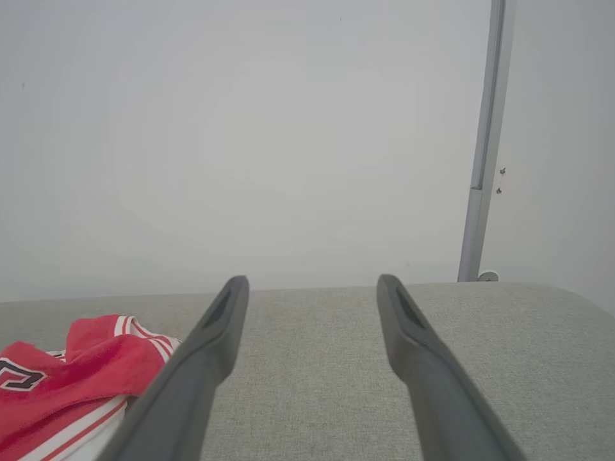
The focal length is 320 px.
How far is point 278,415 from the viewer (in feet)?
0.880

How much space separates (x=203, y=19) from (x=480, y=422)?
59.2 centimetres

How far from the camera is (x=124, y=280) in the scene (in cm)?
63.9

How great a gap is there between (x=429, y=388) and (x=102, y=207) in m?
0.666

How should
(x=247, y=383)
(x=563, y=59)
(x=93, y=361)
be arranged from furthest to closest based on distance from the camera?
(x=563, y=59)
(x=247, y=383)
(x=93, y=361)

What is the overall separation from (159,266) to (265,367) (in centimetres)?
40.3

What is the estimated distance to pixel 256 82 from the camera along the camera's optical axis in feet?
1.682

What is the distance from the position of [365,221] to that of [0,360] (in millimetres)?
509

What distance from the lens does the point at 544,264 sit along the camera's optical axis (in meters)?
0.672

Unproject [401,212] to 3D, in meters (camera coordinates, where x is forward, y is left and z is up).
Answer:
(0.584, -0.173, 0.033)

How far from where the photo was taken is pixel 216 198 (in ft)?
1.898

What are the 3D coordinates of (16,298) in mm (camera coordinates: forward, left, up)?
(662, 629, -148)

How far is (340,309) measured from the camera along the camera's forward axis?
0.408m

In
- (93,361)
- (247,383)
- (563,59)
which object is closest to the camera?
(93,361)

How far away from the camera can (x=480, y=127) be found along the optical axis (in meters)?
0.567

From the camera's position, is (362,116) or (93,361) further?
(362,116)

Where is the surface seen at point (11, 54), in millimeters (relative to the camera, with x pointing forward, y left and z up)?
(496, 490, 292)

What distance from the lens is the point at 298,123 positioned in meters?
0.534

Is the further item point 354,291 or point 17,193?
point 17,193

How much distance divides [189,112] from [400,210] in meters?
0.404

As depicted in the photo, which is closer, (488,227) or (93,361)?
(93,361)

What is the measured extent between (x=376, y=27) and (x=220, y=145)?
312mm

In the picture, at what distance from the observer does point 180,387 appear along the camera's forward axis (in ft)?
0.250
